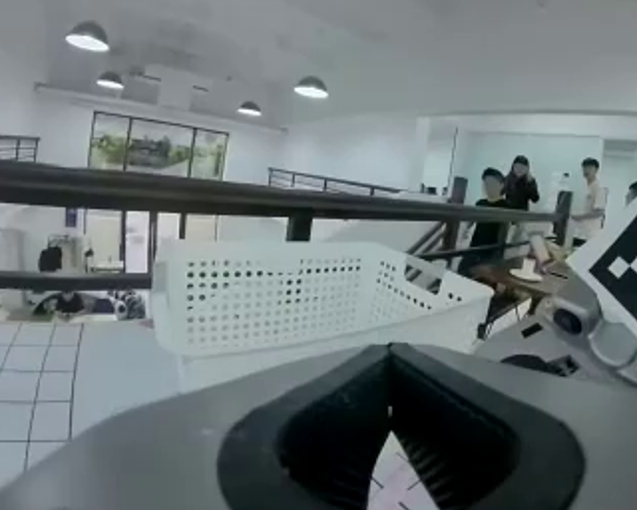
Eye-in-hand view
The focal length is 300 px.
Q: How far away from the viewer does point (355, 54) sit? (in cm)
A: About 445.3 centimeters
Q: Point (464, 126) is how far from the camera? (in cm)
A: About 438.0 centimeters
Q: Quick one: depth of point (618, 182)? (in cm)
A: About 292.2 centimeters
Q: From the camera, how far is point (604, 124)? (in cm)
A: About 263.1 centimeters
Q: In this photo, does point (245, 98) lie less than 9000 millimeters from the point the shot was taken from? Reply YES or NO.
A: YES
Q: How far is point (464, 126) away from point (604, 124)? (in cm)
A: About 225.1 centimeters
